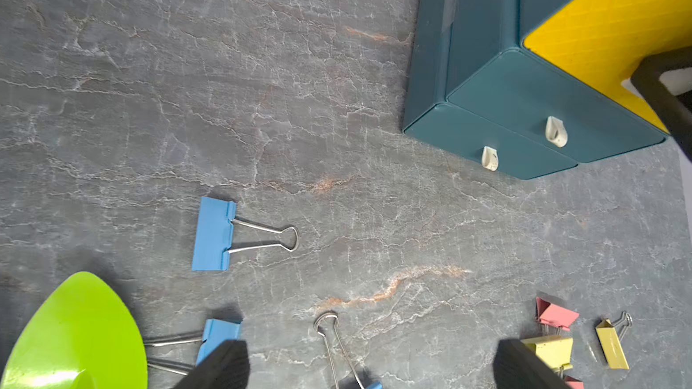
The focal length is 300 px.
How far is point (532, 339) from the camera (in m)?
0.34
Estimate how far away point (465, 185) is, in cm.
35.3
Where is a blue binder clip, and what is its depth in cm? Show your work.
Location: (216, 216)
Endpoints: (196, 233), (296, 247)
Apparent span = sqrt((296 - 196)^2 + (247 - 233)^2) = 101 px
True span ≈ 7.8 cm
Distance = focal length * true span / apparent span = 300 * 7.8 / 101 = 23.2 cm
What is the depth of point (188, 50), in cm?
25.8
